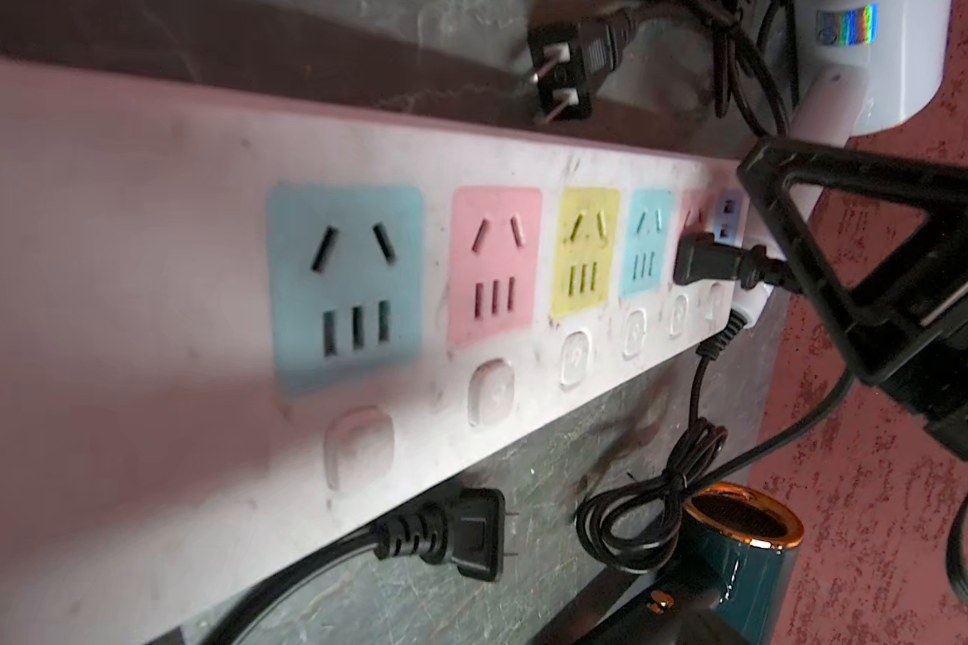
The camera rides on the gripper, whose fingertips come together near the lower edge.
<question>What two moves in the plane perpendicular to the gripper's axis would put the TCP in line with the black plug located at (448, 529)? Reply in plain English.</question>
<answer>Aligning the claw with the black plug located at (448, 529) in the gripper's own frame takes 0.6 cm to the right and 3.2 cm down.</answer>
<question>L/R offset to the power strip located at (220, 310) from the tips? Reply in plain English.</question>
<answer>I need to move sideways to line up with the power strip located at (220, 310), and the move is 3.2 cm to the left.</answer>
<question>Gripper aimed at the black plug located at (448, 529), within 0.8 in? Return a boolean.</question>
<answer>false</answer>
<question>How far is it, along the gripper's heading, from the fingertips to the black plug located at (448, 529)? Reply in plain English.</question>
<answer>The axial distance from the jaws to the black plug located at (448, 529) is 5.7 cm.</answer>
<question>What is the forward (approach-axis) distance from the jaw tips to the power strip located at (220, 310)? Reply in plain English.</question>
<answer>Along where the gripper points, the separation between its tips and the power strip located at (220, 310) is 0.8 cm.</answer>
